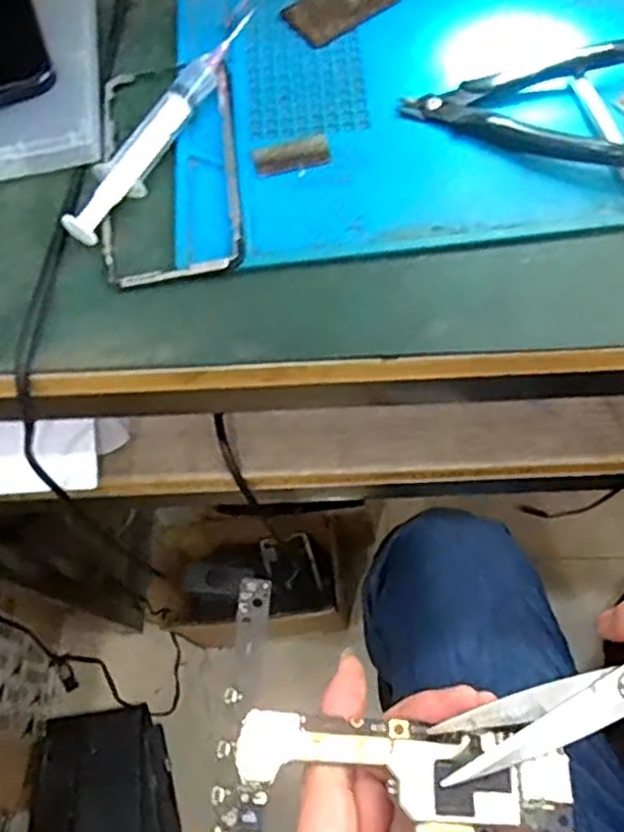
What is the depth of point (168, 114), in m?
0.357
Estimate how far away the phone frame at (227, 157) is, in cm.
36.1
